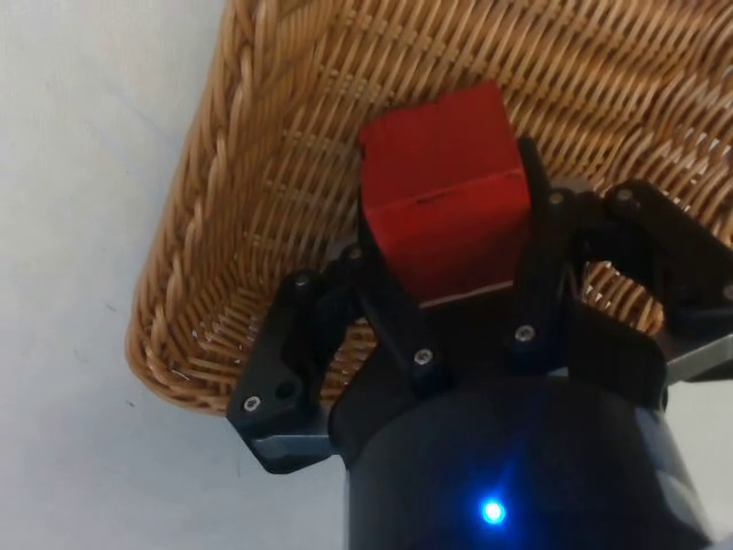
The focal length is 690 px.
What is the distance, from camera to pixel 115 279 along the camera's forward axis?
315mm

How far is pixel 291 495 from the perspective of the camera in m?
0.45

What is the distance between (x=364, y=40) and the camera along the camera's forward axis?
0.789 ft

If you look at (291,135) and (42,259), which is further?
(42,259)

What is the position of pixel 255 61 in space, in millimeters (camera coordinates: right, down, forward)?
(-31, -62, 193)

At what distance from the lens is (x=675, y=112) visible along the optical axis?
0.853 ft

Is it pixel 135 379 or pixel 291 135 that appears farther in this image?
pixel 135 379

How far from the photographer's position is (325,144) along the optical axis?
0.27 meters

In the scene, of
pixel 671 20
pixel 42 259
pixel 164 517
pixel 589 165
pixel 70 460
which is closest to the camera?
pixel 671 20

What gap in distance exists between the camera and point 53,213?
289mm

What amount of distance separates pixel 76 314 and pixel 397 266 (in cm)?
20.2

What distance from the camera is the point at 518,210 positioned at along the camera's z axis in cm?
17.4

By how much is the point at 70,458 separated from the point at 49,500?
4.6cm

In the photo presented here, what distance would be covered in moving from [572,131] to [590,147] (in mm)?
12

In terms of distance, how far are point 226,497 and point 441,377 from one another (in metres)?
0.34

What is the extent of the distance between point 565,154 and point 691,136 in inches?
1.79

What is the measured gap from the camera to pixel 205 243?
0.24m

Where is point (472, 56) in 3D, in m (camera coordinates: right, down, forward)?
(0.037, -0.081, 0.247)

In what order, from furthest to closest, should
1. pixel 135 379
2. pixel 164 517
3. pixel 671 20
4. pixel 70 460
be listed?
pixel 164 517 → pixel 70 460 → pixel 135 379 → pixel 671 20

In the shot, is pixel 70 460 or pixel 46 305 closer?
pixel 46 305

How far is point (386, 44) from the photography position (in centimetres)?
24.2

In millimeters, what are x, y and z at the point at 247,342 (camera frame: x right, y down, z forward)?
(-51, 23, 296)
